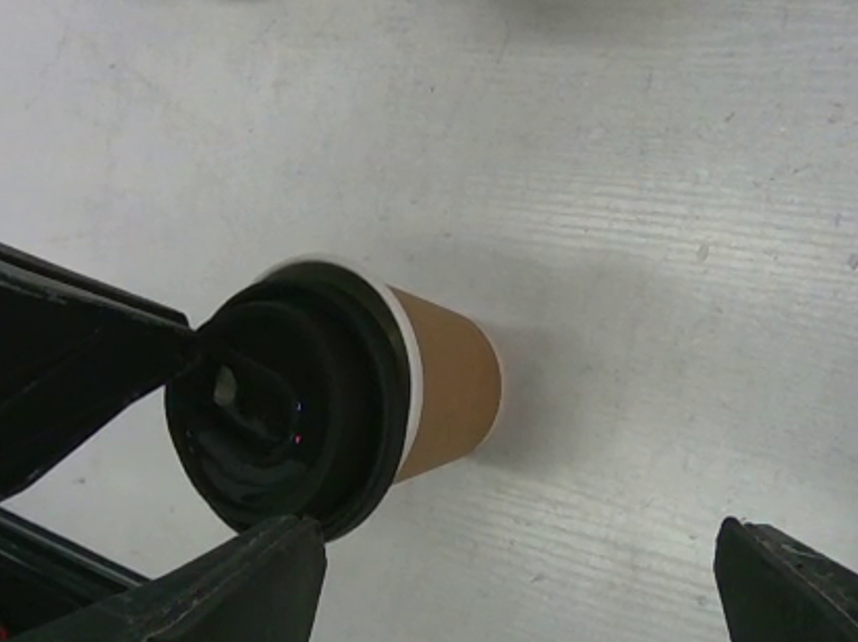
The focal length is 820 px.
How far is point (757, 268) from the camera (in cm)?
29.8
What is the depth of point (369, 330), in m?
0.251
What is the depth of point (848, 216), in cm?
28.4
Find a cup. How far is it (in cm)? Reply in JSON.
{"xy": [338, 386], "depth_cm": 24.3}
